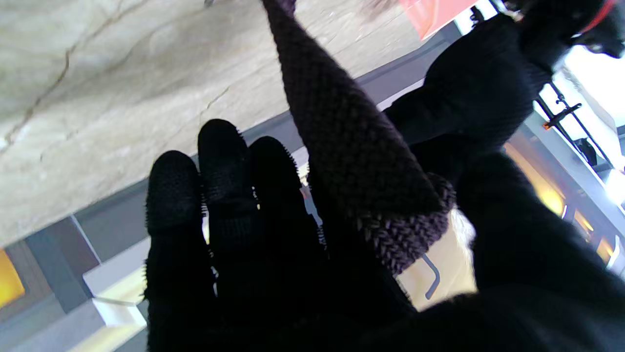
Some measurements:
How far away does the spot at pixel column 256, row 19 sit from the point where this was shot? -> Approx. 24.9 cm.
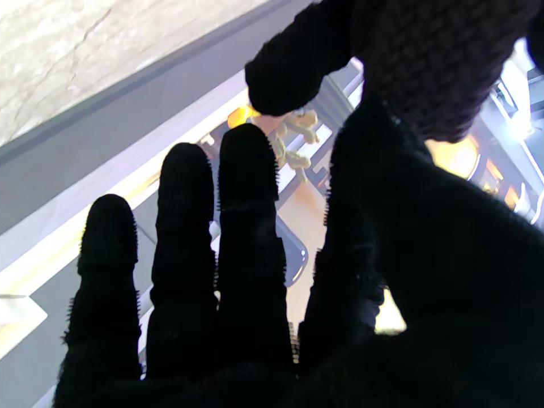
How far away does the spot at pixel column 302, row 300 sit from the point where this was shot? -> Approx. 48.0 cm.
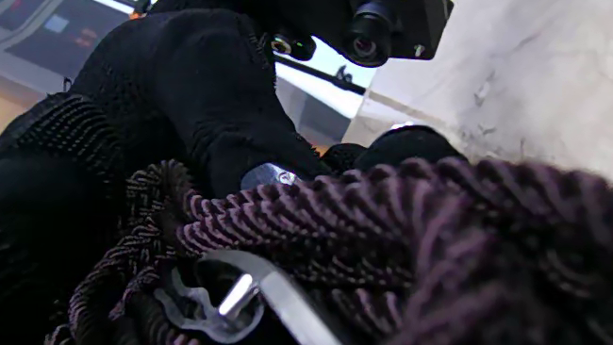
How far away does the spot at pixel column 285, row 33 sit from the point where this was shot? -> Approx. 20.3 cm.
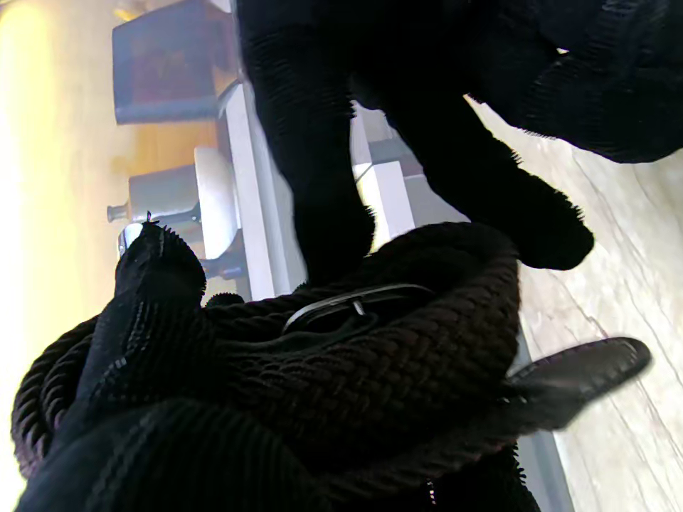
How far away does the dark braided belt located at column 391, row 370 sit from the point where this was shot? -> Approx. 7.5 cm.
